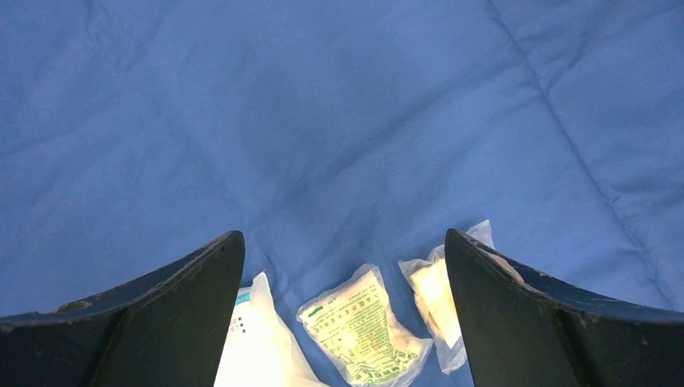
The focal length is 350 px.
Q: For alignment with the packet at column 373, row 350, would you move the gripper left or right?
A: I'm going with right.
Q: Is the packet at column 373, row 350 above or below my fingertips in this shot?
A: In the shot, the packet at column 373, row 350 is below the fingertips.
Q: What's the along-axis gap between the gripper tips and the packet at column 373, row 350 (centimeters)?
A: Roughly 0.6 cm.
